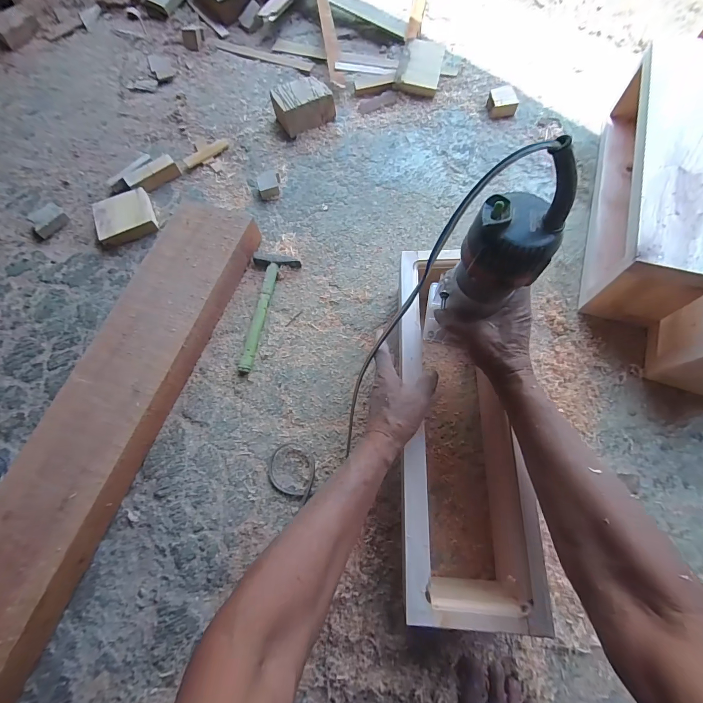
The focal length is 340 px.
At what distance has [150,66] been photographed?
0.911 metres

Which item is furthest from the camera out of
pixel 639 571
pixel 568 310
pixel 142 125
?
pixel 142 125

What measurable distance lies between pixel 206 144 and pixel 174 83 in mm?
258

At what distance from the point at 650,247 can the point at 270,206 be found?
0.656 meters

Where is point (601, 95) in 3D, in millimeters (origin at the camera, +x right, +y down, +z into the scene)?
(544, -557, 741)

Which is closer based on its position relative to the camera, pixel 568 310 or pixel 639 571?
pixel 639 571

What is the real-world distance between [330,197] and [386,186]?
120mm

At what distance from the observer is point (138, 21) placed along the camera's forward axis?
3.202 ft

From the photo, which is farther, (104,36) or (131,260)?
(104,36)

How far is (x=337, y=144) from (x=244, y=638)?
86.0cm

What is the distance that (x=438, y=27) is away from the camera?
886mm

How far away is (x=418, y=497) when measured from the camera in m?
0.409

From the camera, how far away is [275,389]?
582 mm

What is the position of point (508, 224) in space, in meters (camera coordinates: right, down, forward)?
(0.131, -0.106, 0.284)

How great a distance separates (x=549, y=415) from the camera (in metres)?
0.344

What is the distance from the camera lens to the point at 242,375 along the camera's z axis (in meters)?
0.590

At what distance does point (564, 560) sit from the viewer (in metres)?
0.313

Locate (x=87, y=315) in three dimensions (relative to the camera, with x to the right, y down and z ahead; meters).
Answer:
(-0.511, -0.069, 0.659)

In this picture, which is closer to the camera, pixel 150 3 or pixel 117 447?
pixel 117 447

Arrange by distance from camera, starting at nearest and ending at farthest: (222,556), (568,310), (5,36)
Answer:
(222,556), (568,310), (5,36)

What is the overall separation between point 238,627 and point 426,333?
0.363 m

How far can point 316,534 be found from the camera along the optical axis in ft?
0.996

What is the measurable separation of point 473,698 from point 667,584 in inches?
12.11
